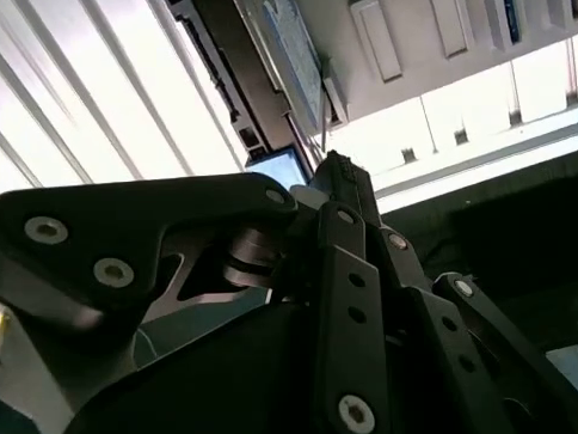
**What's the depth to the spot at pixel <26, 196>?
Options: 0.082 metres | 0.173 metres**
0.082 metres

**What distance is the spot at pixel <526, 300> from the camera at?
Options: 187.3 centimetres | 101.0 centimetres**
101.0 centimetres

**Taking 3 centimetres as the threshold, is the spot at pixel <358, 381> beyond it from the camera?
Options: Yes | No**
Yes

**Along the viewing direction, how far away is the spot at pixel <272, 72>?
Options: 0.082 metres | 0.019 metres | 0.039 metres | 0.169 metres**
0.169 metres

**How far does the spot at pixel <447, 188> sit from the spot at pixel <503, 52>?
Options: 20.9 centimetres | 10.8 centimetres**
10.8 centimetres

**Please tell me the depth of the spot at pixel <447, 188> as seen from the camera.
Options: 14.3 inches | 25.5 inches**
14.3 inches

